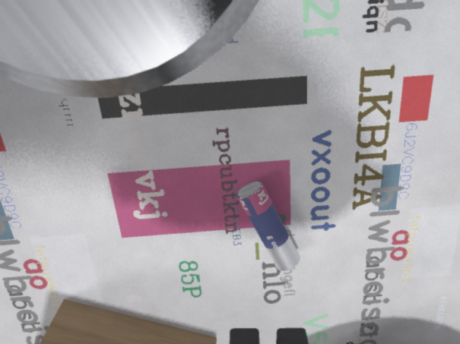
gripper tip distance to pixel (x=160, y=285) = 103 mm
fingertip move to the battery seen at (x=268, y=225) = right: 5 mm; up: 7 mm; forward: 66 mm
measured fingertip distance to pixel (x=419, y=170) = 122 mm
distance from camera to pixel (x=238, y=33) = 172 mm
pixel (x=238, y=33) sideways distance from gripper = left: 10 mm
